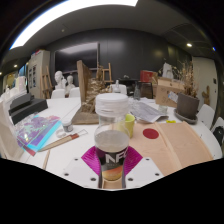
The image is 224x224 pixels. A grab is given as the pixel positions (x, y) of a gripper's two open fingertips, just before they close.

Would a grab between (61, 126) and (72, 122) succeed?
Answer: Yes

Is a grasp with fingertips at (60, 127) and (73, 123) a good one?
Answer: Yes

